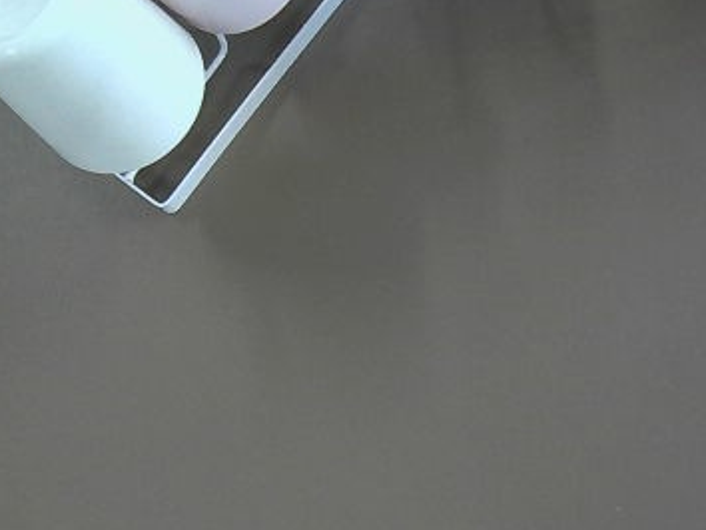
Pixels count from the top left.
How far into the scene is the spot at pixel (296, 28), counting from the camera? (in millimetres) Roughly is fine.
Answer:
The depth is 490 mm.
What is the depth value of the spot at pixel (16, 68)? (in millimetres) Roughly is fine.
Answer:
It's about 338 mm away.
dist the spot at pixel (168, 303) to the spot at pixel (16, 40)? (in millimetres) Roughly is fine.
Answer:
It comes to 175 mm.
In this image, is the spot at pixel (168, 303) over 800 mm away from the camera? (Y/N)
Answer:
N
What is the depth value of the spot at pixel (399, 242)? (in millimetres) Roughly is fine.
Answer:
Approximately 461 mm.
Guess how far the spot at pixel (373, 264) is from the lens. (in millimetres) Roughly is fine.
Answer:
Its depth is about 461 mm.
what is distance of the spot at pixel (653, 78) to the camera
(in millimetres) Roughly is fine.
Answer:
Roughly 454 mm.
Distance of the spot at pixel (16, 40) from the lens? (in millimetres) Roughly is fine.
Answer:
332 mm, roughly.
